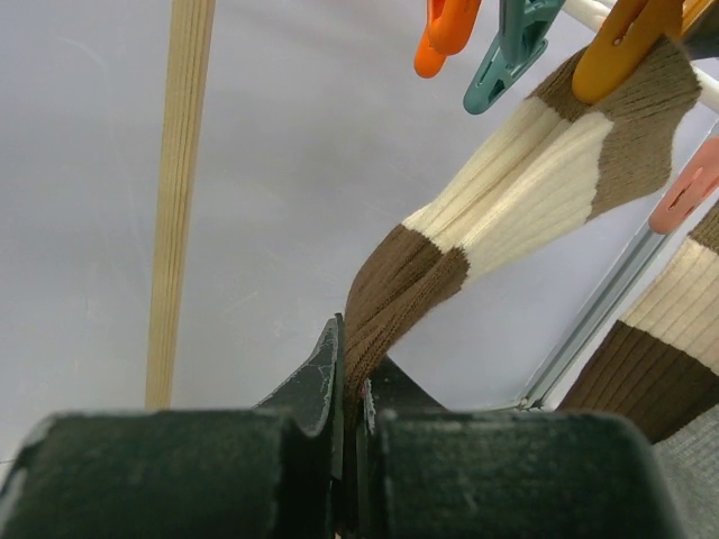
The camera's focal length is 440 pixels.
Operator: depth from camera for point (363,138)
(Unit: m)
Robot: Close to 0.374 m.
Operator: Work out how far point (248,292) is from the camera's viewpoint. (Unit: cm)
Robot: 42.1 cm.
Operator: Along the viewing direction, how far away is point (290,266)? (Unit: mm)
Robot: 423 mm from the camera.
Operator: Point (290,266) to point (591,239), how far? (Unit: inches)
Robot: I'd say 16.6 in.
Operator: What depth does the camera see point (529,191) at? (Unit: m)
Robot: 0.104 m, roughly.
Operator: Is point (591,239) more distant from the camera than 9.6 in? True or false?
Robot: True
